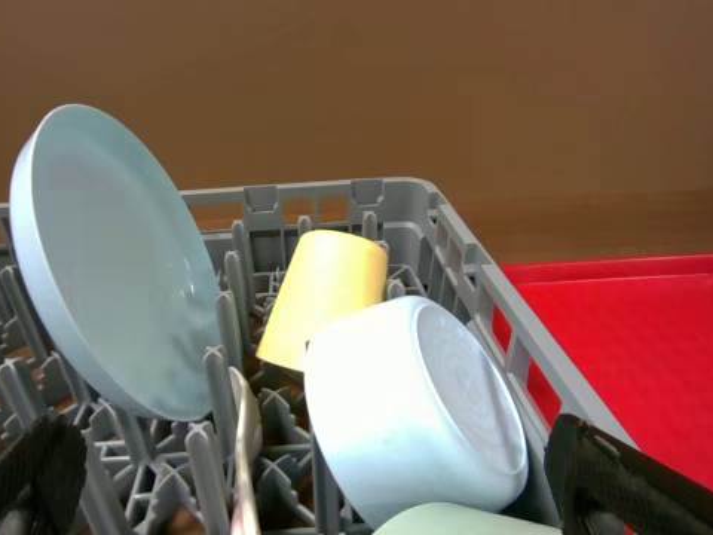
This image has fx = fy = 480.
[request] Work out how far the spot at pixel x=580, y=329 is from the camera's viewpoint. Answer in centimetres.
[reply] 40.5
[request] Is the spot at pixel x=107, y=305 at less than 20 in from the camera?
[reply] yep
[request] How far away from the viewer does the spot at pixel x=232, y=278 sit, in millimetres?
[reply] 333
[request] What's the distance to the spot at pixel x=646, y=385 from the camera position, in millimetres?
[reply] 348
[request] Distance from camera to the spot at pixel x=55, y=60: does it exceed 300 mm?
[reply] yep
